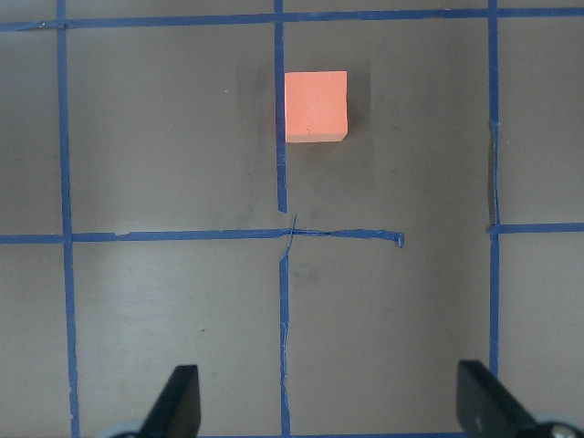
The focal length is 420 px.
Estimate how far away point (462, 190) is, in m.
0.475
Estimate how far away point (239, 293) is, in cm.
48.2
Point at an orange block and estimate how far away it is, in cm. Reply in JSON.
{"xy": [315, 96], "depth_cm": 41.5}
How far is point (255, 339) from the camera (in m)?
0.484
